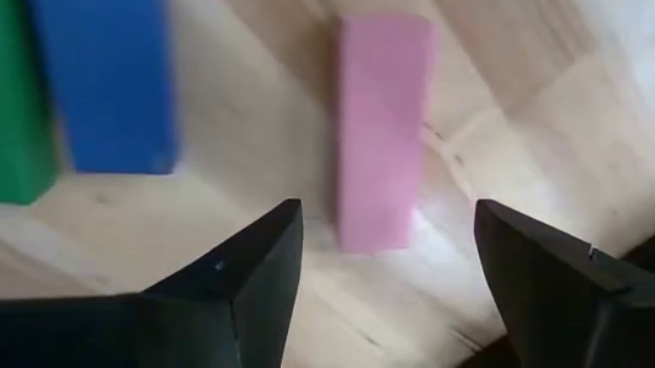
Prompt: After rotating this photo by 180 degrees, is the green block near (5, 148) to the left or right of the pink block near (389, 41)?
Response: right

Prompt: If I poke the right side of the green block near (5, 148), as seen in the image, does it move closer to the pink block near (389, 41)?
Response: no

